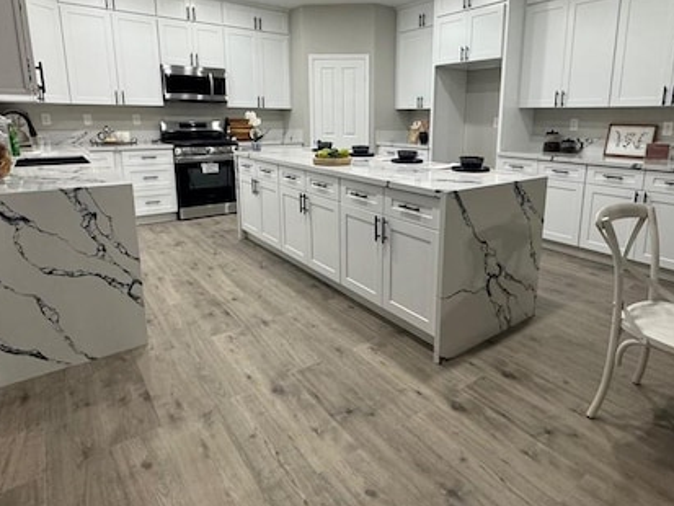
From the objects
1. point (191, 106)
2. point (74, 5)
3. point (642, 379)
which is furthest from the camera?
point (191, 106)

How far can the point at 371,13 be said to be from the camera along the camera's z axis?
200 inches

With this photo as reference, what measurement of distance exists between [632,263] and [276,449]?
317 centimetres

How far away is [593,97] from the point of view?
11.2ft

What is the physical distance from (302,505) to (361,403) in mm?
507

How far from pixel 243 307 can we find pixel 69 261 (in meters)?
1.01

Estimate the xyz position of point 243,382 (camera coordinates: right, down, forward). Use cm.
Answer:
(-42, 58, 209)

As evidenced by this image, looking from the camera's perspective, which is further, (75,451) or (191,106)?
(191,106)

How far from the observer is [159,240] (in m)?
4.32

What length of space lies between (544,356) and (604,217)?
0.96 m

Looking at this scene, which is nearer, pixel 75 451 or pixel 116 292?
pixel 75 451

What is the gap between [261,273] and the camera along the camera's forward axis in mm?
3380

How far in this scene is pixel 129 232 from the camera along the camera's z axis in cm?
223

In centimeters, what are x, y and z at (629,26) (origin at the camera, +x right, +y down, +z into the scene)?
(249, -192, 303)

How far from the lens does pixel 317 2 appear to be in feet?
16.6

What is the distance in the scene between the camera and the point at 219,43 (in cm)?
513

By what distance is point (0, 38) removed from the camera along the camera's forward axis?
1710mm

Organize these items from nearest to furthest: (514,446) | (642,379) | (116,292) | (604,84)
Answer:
(514,446), (642,379), (116,292), (604,84)

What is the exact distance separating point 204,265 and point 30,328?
1.52 metres

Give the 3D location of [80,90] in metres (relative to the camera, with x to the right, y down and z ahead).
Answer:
(-2.73, -1.80, 4.57)

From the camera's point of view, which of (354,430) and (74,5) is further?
(74,5)

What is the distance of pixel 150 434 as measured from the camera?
1803 millimetres

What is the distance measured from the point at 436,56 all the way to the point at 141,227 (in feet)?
12.6
